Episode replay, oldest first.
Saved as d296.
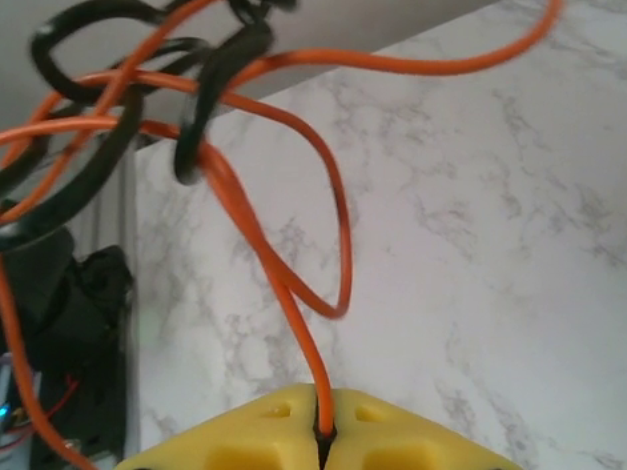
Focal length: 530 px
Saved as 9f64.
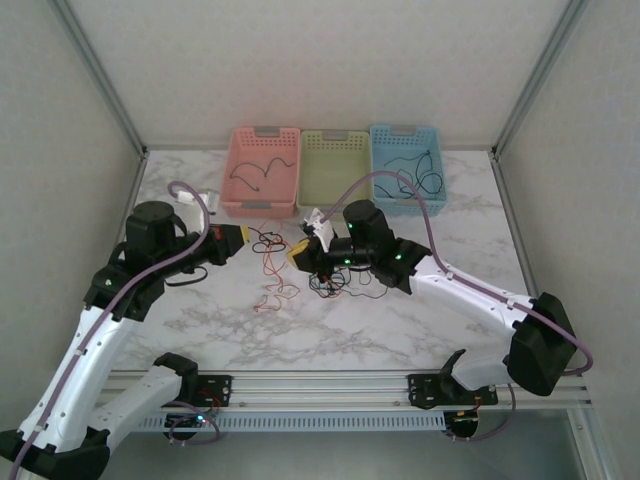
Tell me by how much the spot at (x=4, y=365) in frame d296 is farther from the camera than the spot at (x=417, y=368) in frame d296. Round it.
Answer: 11cm
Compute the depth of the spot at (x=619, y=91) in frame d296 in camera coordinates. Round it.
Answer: 45cm
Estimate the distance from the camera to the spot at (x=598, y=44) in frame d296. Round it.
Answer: 49cm
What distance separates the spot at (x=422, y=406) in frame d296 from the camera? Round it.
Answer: 33cm
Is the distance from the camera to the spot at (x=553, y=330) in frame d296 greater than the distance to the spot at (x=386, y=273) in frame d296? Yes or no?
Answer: no
